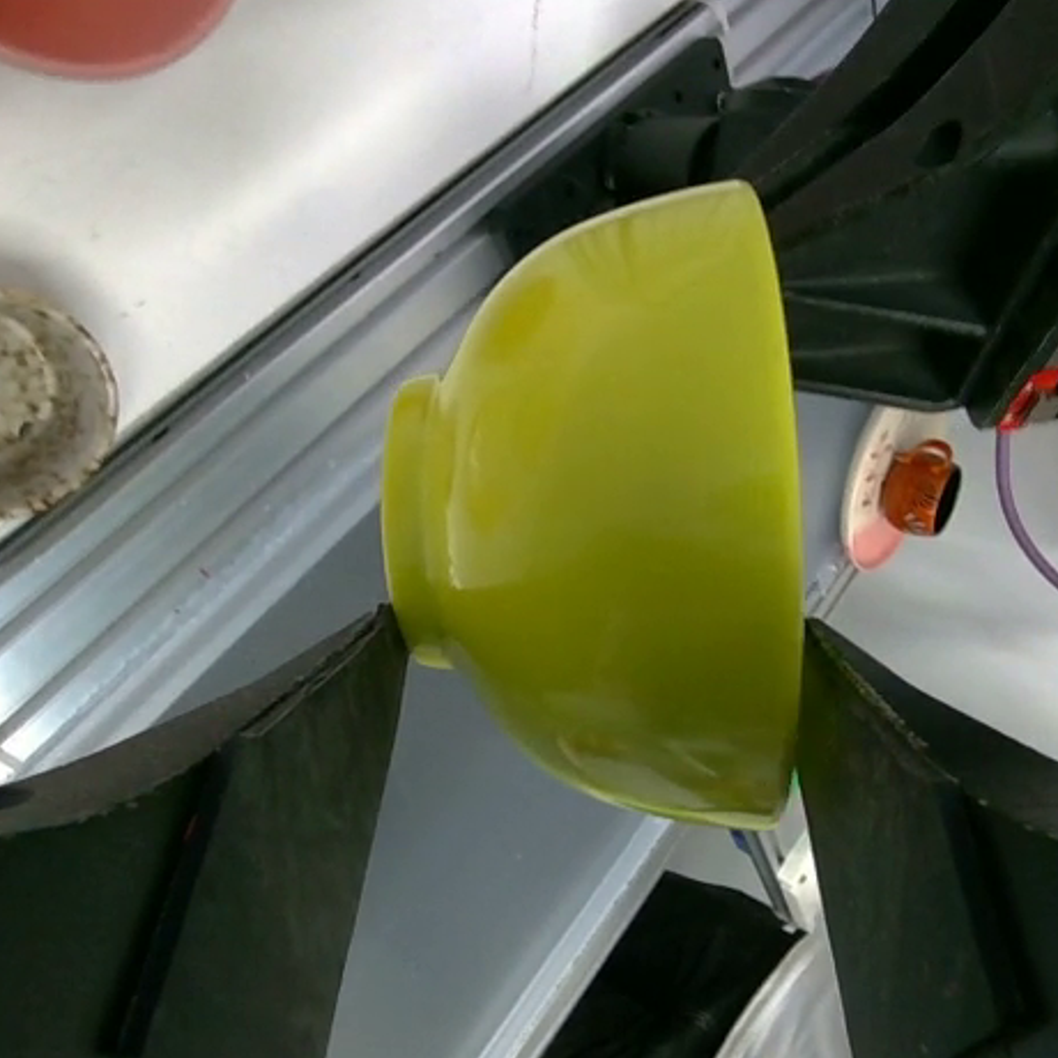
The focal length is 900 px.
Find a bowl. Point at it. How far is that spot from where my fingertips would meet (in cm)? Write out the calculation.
Where the fingertips would meet: at (593, 631), depth ≈ 14.9 cm
Bowl: at (594, 488), depth ≈ 11.4 cm
Ahead = object depth - fingertip depth = 11.4 - 14.9 = -3.5 cm
Right of the fingertips ≈ 0.2 cm
Down from the fingertips ≈ -2.2 cm
Straight-line distance = √(ahead² + right² + down²) = √((-3.5)² + 0.2² + (-2.2)²) = 4.1 cm
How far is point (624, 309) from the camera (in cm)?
12.0
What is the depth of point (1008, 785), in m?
0.079
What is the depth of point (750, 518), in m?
0.109
